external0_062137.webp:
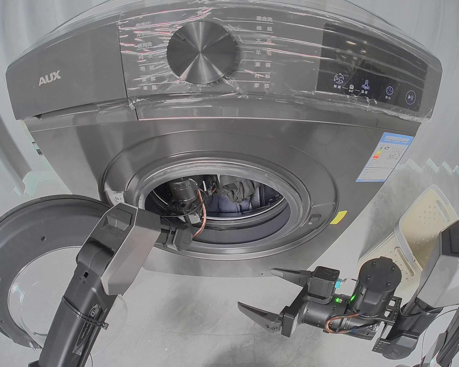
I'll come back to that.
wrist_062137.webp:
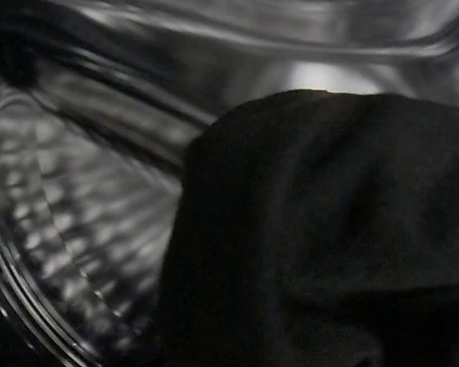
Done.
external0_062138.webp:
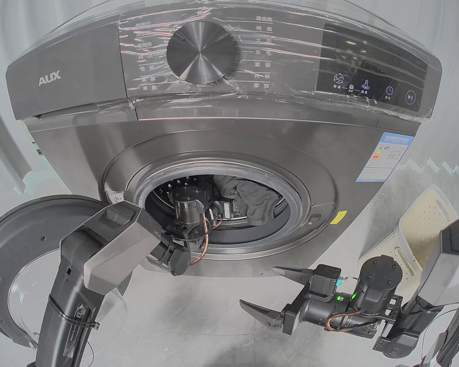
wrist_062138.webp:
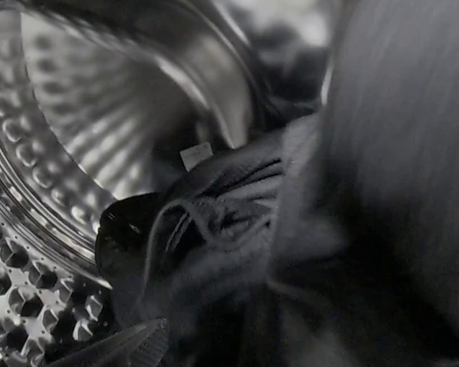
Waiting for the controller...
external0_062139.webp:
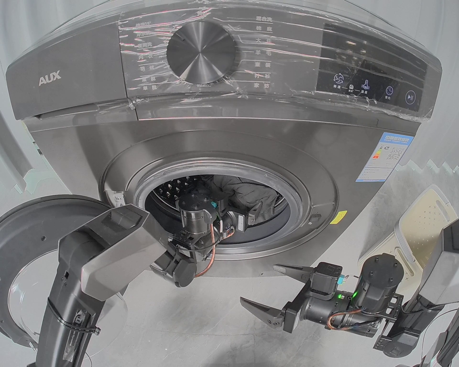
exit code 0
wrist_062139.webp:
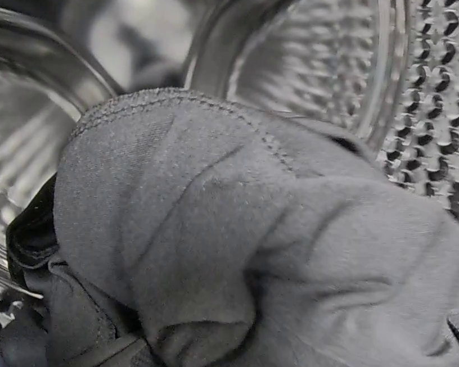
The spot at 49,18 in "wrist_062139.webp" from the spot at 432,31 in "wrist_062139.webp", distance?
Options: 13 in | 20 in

13 in

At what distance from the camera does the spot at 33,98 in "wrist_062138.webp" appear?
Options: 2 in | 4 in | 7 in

7 in

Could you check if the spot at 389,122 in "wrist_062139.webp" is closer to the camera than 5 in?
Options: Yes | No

No

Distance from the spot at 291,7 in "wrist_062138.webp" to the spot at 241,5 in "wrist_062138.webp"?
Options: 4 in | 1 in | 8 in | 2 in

1 in

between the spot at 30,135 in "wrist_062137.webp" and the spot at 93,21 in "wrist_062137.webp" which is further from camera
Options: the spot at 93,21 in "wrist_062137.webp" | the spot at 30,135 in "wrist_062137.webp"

the spot at 30,135 in "wrist_062137.webp"

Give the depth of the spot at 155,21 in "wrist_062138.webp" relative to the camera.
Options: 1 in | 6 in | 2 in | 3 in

6 in

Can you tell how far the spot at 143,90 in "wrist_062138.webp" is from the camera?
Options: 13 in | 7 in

7 in

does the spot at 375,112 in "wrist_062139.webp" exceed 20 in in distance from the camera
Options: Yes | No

No

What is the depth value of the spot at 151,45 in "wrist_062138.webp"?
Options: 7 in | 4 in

7 in

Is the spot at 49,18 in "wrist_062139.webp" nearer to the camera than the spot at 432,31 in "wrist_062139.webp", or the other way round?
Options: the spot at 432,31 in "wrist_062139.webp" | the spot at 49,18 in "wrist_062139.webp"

the spot at 49,18 in "wrist_062139.webp"

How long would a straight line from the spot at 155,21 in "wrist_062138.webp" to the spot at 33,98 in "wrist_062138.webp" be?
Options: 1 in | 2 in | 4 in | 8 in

4 in

